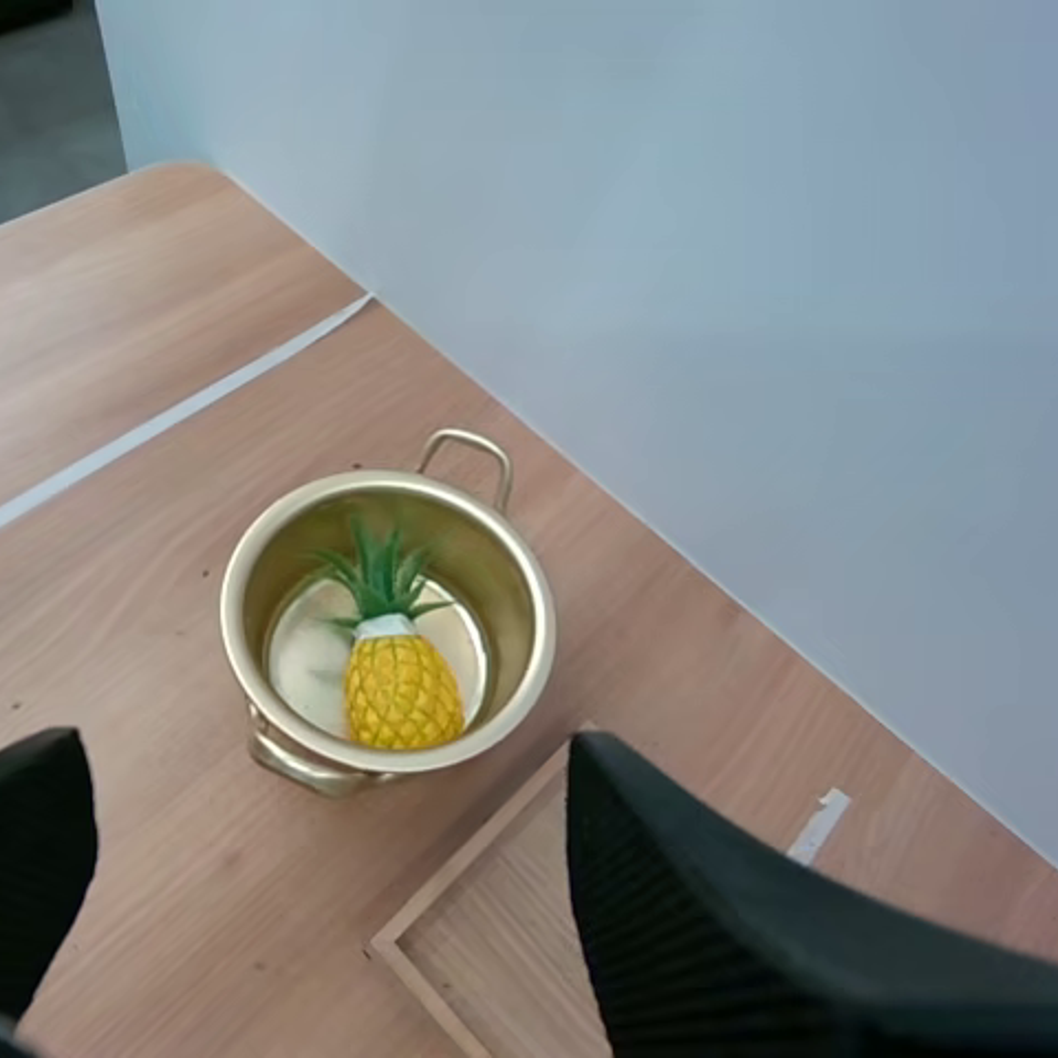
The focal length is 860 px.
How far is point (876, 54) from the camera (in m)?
0.318
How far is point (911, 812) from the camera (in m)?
0.482
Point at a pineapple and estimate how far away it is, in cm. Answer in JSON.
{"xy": [400, 684], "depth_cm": 41.5}
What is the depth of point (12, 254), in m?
0.607
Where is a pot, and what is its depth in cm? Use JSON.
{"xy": [285, 651], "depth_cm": 46.8}
